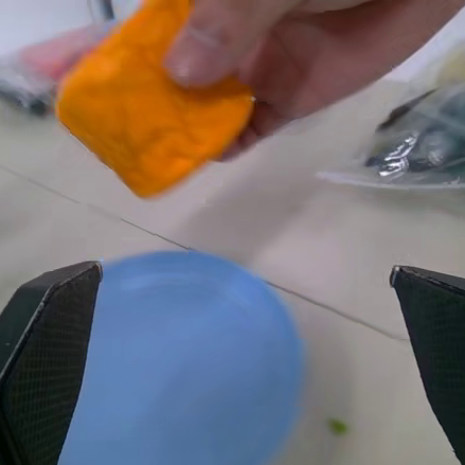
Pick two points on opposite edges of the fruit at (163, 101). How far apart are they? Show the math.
Physical size ≈ 5.8 cm
Endpoints: (104, 38), (216, 156)
Size in the image = √((216 - 104)² + (156 - 38)²) = 163 px
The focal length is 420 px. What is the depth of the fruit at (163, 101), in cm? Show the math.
Depth = focal length × physical size / size in the image = 420 × 5.8 / 163 = 14.9 cm
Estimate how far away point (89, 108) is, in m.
0.148
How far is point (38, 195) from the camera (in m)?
0.533
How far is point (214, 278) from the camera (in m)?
0.346
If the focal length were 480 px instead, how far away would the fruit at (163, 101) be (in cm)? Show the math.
Depth = focal length × physical size / size in the image = 480 × 5.8 / 163 = 17.1 cm
